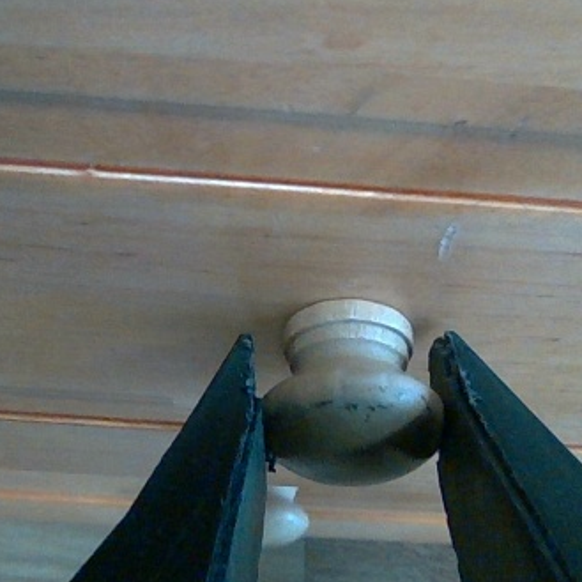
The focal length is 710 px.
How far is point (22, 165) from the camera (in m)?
0.078
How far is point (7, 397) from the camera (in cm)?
12.5
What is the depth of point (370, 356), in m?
0.092
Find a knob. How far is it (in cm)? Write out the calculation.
Pixel: (352, 395)
Edges: (340, 299), (362, 486)
Span in pixels = sqrt((362 - 340)^2 + (486 - 299)^2) = 188 px
True span ≈ 2.4 cm
Distance from the camera = focal length * true span / span in pixels = 710 * 2.4 / 188 = 9.1 cm
